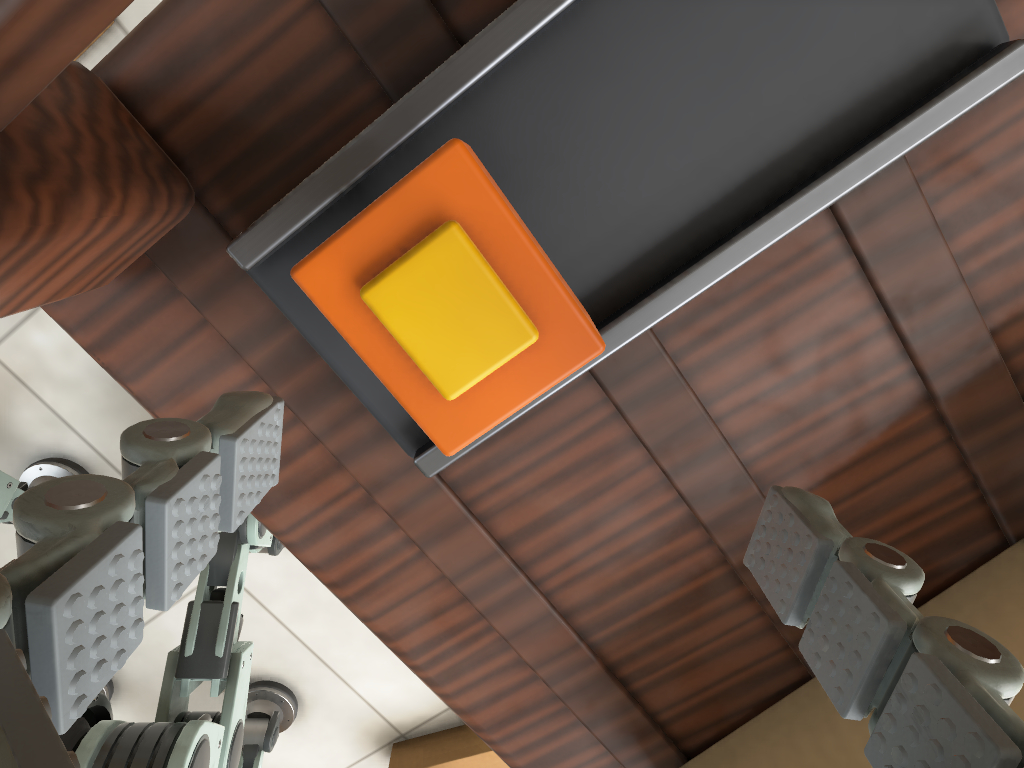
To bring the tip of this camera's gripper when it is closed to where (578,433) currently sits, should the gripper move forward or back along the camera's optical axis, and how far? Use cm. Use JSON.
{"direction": "forward", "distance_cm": 11.1}

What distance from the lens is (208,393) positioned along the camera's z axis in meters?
0.250

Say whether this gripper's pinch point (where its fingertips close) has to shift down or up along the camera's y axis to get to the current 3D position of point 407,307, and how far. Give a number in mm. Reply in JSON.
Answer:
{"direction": "up", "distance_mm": 41}

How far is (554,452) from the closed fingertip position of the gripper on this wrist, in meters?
0.115

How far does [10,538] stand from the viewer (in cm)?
84.8

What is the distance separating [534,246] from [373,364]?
0.048 m

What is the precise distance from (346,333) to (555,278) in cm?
5.1

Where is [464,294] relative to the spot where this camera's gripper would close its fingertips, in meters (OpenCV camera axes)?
(-0.014, -0.044, -0.010)

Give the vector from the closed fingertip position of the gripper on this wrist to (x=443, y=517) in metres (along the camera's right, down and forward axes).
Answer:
(-0.033, 0.035, 0.119)

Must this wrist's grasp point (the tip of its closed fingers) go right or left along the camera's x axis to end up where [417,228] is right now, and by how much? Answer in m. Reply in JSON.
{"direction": "left", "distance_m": 0.024}

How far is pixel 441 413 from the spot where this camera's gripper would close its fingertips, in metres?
0.027

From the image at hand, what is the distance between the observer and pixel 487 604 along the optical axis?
0.283 metres

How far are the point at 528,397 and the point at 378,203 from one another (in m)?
0.057

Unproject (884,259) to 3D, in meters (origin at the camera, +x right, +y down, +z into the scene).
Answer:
(0.141, -0.047, 0.231)

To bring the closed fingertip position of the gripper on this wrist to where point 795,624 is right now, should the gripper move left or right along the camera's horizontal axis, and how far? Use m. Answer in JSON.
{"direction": "right", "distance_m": 0.058}

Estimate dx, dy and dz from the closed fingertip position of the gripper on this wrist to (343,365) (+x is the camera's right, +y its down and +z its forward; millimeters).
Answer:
(-63, -30, 70)

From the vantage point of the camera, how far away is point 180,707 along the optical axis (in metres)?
0.608

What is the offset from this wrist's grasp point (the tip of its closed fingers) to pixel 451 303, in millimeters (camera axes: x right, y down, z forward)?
(-17, -42, -9)

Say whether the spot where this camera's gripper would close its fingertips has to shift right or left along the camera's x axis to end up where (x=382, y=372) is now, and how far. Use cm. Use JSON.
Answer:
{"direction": "left", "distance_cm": 3.4}

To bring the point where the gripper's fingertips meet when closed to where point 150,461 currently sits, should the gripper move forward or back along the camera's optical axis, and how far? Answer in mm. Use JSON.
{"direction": "back", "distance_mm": 41}
